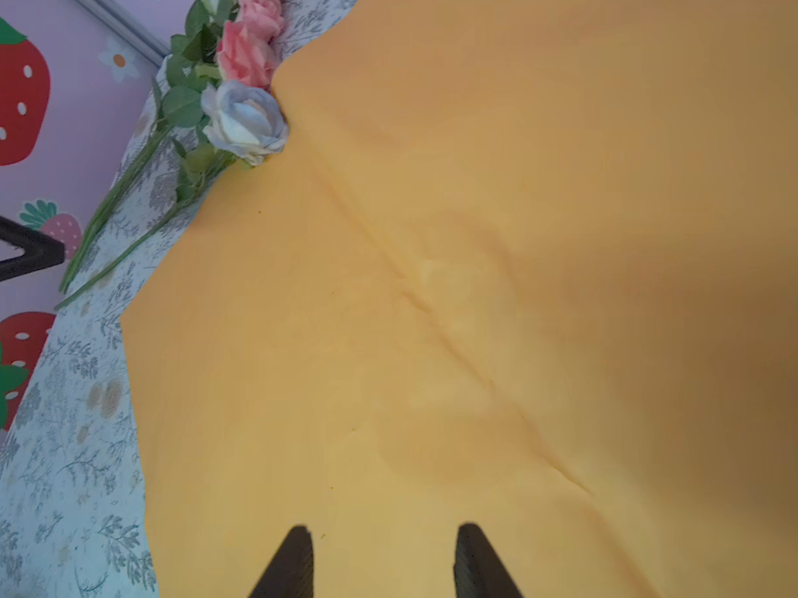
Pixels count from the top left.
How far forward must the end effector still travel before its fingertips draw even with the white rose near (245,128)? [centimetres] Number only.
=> 36.7
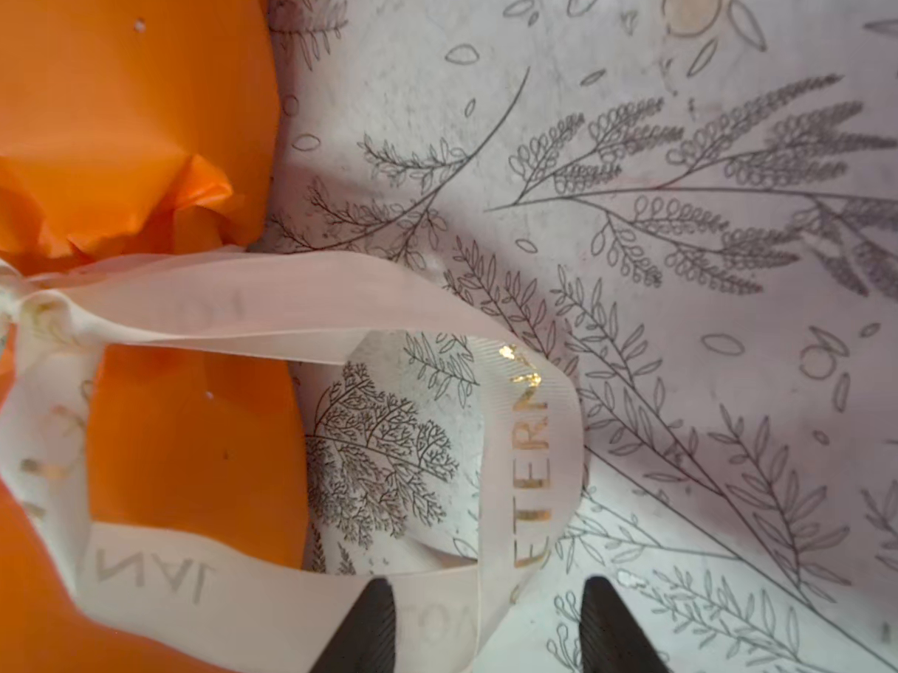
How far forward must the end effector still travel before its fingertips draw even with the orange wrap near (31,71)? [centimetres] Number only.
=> 5.0
